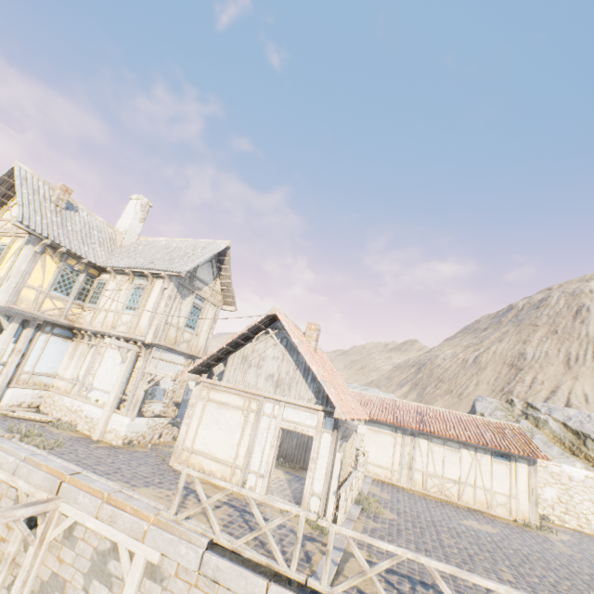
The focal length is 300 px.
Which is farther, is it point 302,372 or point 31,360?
point 31,360

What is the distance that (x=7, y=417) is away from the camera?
461 inches

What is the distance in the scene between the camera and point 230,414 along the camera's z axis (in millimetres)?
10578

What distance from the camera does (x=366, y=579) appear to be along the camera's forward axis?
625 centimetres

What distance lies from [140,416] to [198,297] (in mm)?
5777

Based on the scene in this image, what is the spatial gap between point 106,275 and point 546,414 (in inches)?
1243

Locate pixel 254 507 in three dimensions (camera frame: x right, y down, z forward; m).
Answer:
(-0.87, 4.34, 6.12)

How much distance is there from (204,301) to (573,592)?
1623 centimetres

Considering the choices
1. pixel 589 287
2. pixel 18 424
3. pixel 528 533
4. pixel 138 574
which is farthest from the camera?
pixel 589 287

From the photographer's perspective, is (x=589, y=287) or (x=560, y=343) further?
(x=589, y=287)

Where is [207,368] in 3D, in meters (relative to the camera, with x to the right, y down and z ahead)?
(-3.39, 2.72, 11.25)

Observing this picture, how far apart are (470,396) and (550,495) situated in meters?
36.5

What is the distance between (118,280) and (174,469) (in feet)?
29.1

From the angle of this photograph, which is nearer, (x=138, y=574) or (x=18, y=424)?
(x=138, y=574)

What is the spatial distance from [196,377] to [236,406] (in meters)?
1.88

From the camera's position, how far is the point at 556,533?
1327 cm

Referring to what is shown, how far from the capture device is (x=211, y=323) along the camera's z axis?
1605 cm

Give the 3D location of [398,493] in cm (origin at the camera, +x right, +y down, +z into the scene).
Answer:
(489, 944, 1428)

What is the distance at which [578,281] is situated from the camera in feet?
241

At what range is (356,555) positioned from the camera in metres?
5.35

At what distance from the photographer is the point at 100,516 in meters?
6.79

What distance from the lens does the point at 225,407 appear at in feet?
35.2

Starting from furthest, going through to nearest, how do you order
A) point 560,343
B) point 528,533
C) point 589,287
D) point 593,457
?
1. point 589,287
2. point 560,343
3. point 593,457
4. point 528,533
